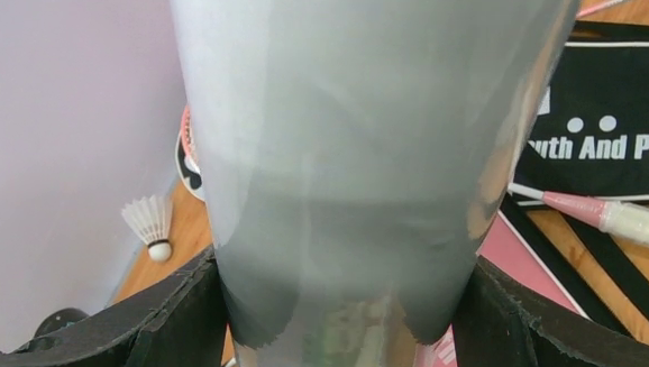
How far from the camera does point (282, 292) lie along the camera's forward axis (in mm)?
98

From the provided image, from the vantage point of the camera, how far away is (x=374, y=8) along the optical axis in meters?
0.058

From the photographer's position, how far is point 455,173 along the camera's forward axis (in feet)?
0.251

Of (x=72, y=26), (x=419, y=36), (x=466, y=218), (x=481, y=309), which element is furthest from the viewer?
(x=72, y=26)

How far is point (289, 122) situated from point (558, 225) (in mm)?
358

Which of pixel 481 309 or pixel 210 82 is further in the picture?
pixel 481 309

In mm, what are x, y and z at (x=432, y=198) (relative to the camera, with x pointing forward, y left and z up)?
(79, -18, -2)

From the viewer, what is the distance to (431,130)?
70mm

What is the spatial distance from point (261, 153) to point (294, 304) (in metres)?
0.037

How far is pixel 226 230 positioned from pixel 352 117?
0.135 feet

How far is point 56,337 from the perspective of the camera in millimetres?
80

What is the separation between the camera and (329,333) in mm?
103

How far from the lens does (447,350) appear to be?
347 millimetres

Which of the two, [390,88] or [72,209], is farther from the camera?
[72,209]

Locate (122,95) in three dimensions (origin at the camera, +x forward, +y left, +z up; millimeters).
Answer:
(618, 251, 109)

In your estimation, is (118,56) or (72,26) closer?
(72,26)

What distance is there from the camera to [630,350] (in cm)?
7.2

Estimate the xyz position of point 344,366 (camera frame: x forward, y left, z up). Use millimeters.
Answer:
(112, -5, -43)

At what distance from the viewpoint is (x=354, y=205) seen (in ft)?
0.256

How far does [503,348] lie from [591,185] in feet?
1.040

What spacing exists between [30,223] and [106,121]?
0.487 ft

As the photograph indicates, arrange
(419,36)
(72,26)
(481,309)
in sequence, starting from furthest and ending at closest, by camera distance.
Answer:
(72,26), (481,309), (419,36)
